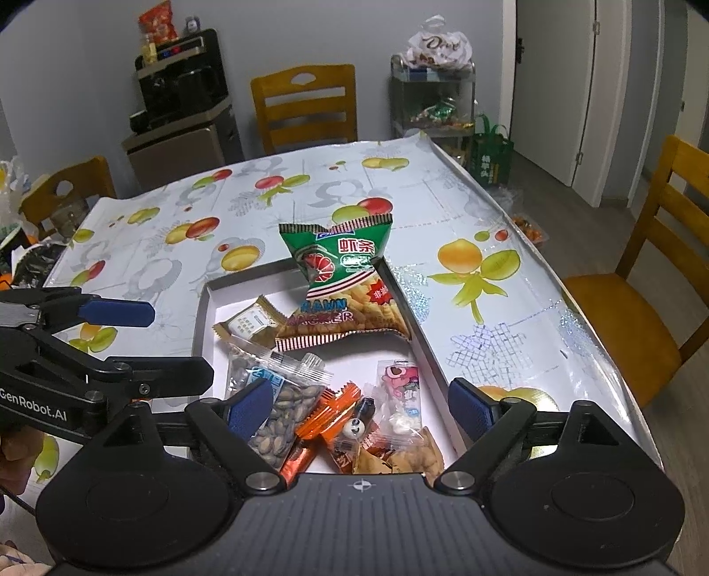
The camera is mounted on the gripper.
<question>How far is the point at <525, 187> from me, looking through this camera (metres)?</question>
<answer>I'd say 2.010 metres.</answer>
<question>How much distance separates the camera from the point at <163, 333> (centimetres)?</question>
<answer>Estimated at 33.4 centimetres.</answer>
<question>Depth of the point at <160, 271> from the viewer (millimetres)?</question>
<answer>Roughly 421 millimetres.</answer>
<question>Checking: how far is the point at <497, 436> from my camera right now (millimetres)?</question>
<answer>Close to 72 millimetres.</answer>
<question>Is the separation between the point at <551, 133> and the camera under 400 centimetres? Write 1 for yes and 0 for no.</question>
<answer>1</answer>
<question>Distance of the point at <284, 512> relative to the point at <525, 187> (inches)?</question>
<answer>Somewhere around 95.8 inches.</answer>
